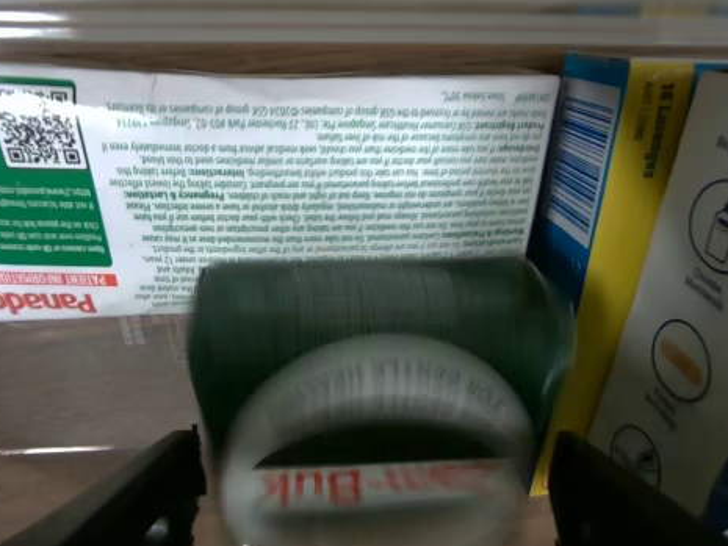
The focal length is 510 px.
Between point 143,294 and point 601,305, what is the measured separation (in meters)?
0.094

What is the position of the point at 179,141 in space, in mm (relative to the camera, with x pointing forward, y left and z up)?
(89, 32, 23)

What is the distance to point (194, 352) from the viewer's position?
9.5 centimetres

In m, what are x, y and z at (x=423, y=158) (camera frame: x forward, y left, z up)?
(0.094, -0.011, 0.021)

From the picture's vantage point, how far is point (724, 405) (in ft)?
0.271

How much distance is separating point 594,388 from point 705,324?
0.113 ft

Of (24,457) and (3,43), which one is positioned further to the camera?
(24,457)

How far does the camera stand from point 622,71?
0.291 ft

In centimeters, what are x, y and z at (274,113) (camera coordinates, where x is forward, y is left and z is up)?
(8.8, 1.5, 2.7)

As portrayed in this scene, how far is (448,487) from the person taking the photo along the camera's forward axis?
0.297 ft

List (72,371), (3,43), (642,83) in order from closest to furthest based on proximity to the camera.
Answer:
(642,83), (3,43), (72,371)

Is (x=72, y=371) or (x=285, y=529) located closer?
(x=285, y=529)

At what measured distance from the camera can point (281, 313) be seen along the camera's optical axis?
93mm

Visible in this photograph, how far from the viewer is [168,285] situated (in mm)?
103

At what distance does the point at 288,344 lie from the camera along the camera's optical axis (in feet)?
0.304

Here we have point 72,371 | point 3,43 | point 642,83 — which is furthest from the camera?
point 72,371

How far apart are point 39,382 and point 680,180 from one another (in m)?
0.168

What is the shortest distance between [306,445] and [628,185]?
7.6cm

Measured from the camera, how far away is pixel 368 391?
8.8cm

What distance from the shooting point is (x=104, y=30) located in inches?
4.33

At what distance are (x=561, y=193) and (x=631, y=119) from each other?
0.020 metres

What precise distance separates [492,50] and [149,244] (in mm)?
86

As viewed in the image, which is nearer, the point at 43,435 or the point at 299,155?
the point at 299,155
